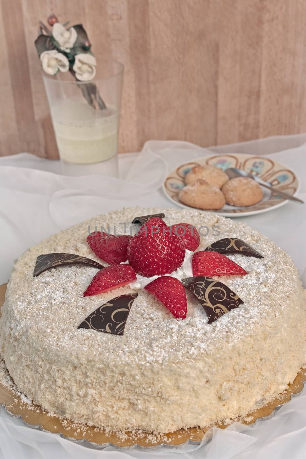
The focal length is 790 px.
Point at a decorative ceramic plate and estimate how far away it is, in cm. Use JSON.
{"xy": [247, 165], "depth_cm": 97.0}
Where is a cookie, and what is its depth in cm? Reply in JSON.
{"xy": [207, 175], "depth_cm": 92.8}
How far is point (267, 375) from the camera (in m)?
0.645
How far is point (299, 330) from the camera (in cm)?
68.1
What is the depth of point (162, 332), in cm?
64.1
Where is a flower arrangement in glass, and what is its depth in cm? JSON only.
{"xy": [66, 94], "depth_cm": 90.6}
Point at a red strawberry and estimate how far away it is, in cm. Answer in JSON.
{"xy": [155, 249], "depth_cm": 67.2}
